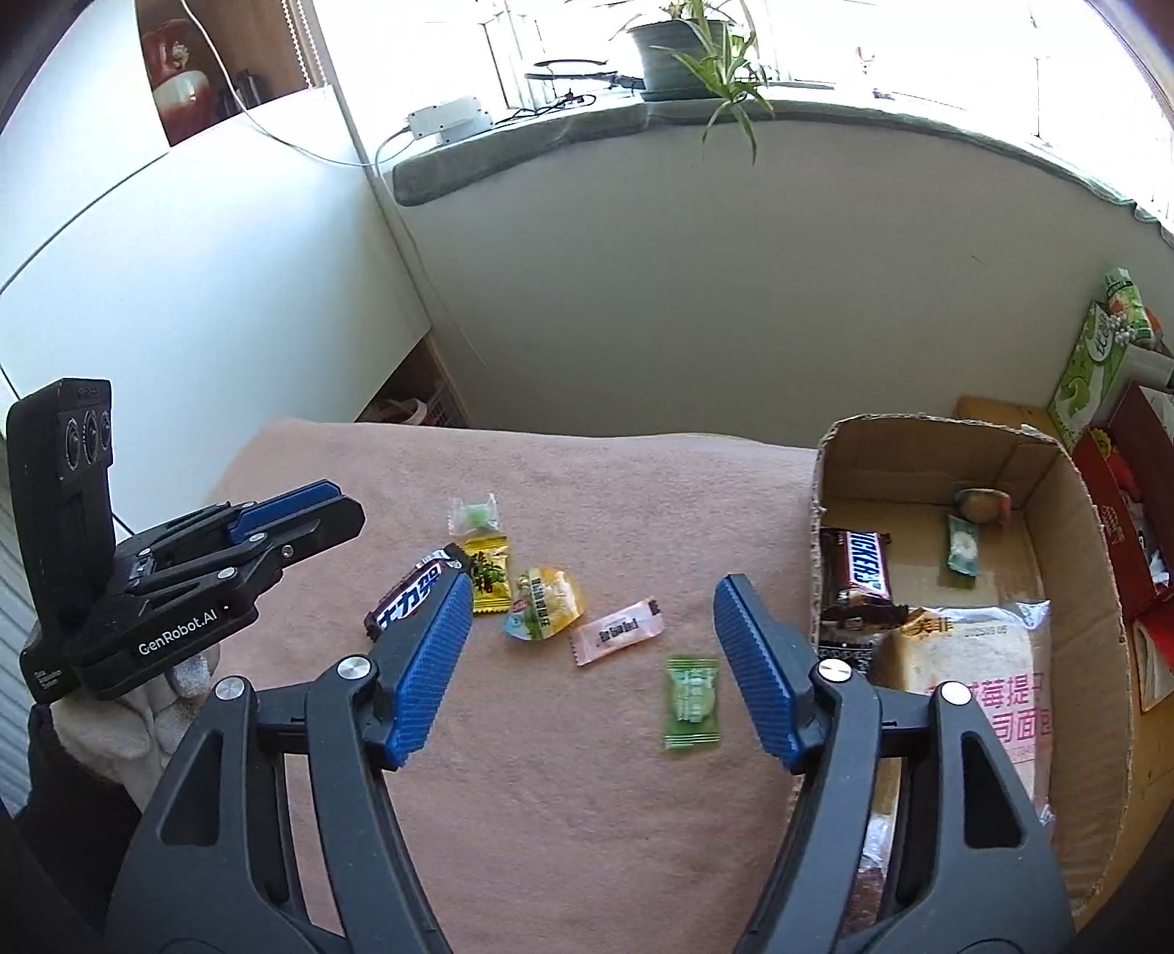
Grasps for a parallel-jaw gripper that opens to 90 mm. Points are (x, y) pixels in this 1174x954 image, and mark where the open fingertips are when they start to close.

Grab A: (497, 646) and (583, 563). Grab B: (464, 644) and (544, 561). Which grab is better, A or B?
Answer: A

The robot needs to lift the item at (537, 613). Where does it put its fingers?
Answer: [[517, 658], [573, 561]]

